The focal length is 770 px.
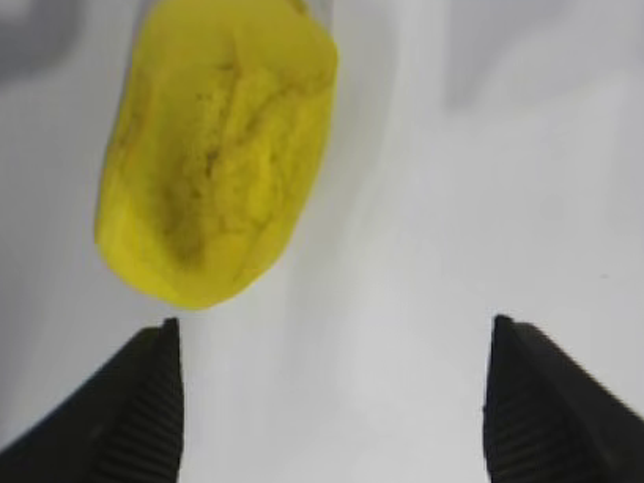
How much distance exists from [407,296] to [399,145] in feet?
0.120

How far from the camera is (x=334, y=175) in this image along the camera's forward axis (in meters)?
0.182

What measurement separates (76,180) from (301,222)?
0.057 metres

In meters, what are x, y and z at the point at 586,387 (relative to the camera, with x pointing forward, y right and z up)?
(0.097, 0.033, -0.018)

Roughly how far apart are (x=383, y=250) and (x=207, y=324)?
0.049 metres

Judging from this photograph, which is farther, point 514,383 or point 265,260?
point 265,260

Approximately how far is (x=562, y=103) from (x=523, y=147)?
0.042 feet

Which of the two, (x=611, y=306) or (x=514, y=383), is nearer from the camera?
(x=514, y=383)

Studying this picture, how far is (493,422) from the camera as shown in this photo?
0.116m

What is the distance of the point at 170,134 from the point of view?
0.134 m

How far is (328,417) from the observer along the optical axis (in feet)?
0.647

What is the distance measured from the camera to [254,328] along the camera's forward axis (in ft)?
0.637

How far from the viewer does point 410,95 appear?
176mm

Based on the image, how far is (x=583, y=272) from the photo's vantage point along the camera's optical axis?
7.08 inches

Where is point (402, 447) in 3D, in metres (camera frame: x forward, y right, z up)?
(0.197, 0.020, -0.052)

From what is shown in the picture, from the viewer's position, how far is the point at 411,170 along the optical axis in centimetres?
18.0

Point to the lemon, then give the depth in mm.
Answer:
(219, 159), 135 mm
